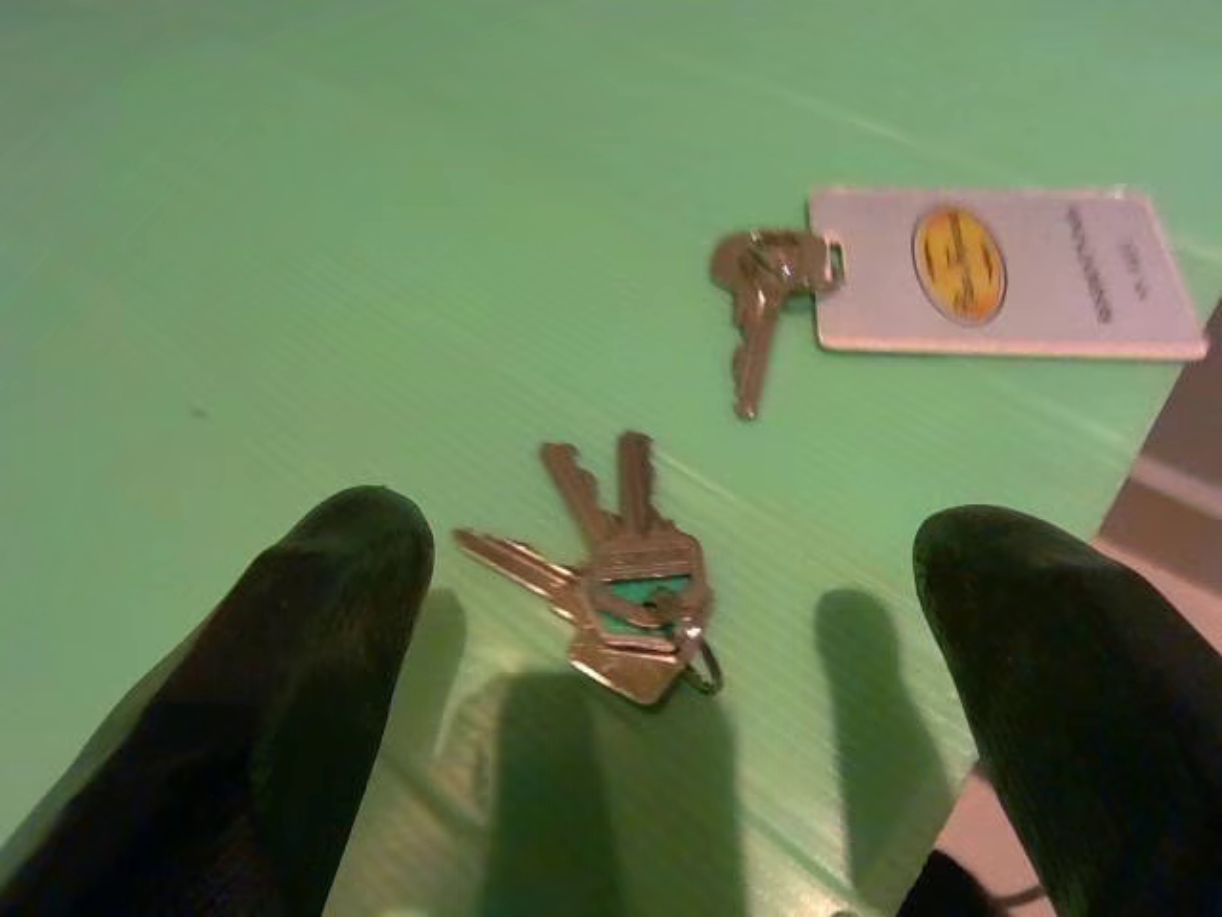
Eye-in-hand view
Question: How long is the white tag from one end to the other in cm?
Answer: 8.0

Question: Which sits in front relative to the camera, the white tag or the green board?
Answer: white tag

